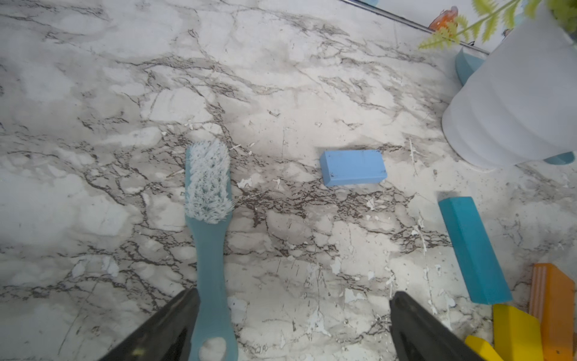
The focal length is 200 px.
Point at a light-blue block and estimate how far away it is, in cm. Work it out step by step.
Location: (481, 271)
Edge pixels: (456, 258), (490, 244)
Apparent size = √((490 - 456)² + (258 - 244)²) = 37 px
True size ≈ 3.3 cm
Distance from the camera = focal length · true size / apparent size = 200 · 3.3 / 37 = 17.8 cm
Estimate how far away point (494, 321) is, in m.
0.179
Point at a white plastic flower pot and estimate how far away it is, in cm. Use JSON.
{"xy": [509, 118], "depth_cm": 18.5}
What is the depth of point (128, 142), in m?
0.169
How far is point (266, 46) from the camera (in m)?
0.243
